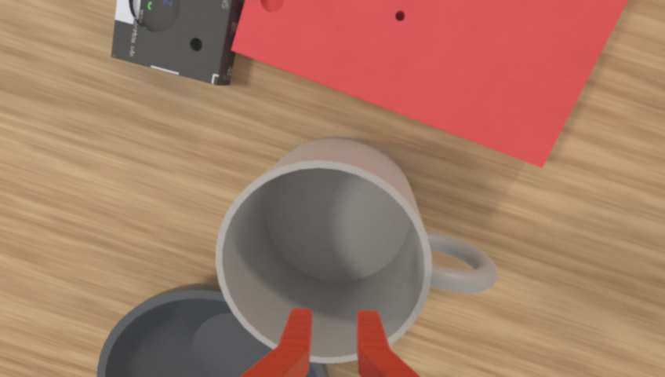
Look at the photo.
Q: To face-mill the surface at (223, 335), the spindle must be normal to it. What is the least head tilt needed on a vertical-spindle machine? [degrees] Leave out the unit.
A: 0
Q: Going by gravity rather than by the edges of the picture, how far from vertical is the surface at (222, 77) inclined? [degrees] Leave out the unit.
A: 1
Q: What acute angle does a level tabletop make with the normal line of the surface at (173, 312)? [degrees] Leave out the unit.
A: 47
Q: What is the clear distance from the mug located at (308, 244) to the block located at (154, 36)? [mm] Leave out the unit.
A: 51
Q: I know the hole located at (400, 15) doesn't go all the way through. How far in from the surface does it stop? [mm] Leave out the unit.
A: 8
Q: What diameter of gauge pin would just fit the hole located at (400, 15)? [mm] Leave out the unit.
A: 5
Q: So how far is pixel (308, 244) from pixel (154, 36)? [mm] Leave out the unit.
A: 142
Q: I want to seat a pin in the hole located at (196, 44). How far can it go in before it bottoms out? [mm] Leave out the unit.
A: 6
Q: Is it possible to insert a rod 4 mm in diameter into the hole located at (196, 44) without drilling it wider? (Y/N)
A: Y
